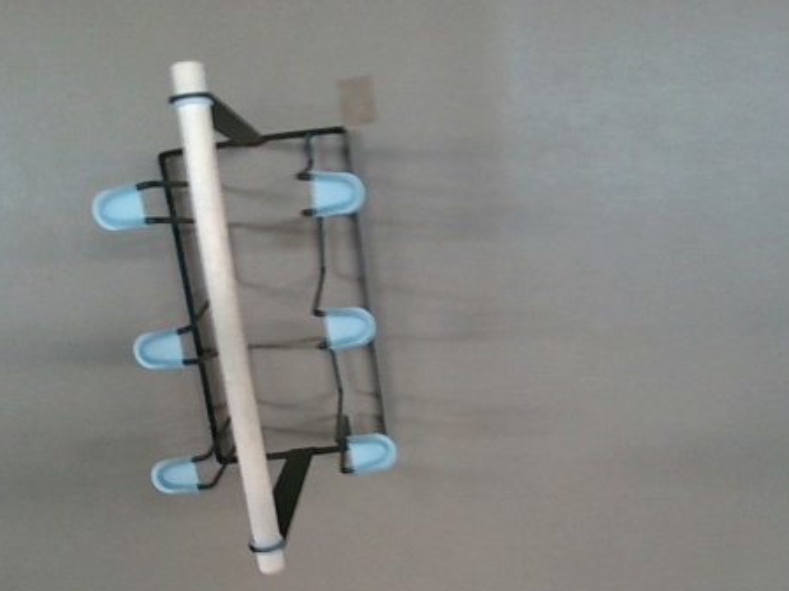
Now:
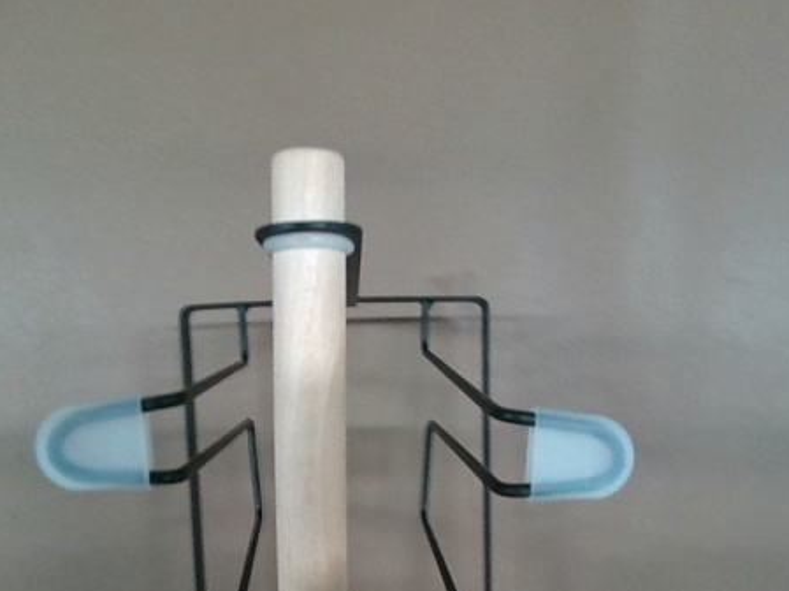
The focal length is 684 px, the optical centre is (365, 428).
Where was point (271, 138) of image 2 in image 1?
out of view
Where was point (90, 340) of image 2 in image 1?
[93, 141]
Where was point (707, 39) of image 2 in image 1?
out of view
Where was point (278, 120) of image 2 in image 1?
out of view
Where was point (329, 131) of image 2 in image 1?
out of view
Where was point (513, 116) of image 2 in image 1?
out of view
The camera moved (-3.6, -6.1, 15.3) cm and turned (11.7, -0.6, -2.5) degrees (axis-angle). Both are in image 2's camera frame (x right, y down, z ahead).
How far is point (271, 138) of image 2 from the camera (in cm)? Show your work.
In image 1: out of view, so can't triangulate
Depth by eye ≈ 33.4 cm
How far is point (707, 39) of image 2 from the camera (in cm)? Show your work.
In image 1: out of view, so can't triangulate
Depth by eye ≈ 32.4 cm
